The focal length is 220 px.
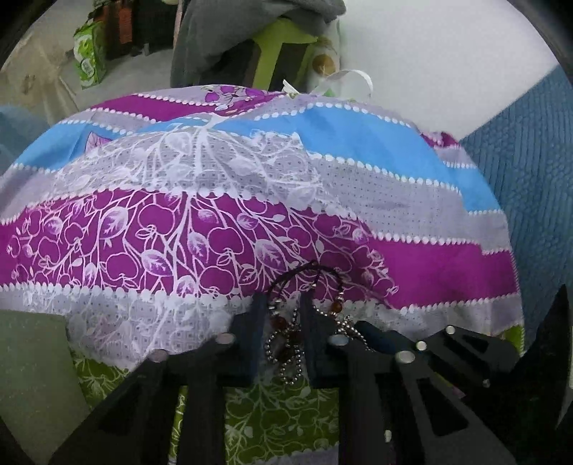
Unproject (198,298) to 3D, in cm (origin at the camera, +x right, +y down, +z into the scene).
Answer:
(-4.5, 3.2, 11.1)

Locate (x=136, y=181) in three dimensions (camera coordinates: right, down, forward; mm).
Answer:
(-90, -36, 111)

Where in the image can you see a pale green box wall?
(32, 372)

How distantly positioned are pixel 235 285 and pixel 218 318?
2.1 centimetres

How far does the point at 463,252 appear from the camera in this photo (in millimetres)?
172

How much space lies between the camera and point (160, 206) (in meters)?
0.112

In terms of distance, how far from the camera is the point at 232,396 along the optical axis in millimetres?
97

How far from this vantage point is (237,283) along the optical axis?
4.74 inches

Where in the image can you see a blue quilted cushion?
[530,186]

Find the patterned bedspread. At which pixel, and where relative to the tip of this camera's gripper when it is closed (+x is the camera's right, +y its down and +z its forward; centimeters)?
(215,229), offset (-3.8, -4.1, -0.9)

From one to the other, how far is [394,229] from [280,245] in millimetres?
103

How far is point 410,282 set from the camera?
6.54 inches

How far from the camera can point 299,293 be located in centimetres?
13.6

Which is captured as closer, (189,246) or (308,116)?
(189,246)

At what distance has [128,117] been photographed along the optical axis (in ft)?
0.545

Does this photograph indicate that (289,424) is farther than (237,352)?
Yes

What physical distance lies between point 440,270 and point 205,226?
0.674ft

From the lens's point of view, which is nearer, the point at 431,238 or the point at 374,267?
the point at 374,267

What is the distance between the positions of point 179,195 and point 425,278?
20.8cm

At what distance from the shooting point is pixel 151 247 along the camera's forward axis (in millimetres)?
108
